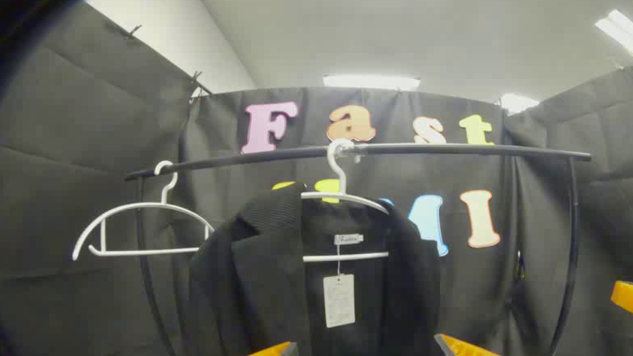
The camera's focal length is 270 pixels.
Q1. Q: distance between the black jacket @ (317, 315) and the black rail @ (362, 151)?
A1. 11.7 in

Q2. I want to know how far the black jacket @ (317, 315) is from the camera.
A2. 13.6 in

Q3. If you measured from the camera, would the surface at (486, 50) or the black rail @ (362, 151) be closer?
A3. the black rail @ (362, 151)

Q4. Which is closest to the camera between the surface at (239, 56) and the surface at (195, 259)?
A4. the surface at (195, 259)

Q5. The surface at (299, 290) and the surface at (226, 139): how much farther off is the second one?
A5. 42.3 in

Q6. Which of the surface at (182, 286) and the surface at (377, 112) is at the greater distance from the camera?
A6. the surface at (377, 112)

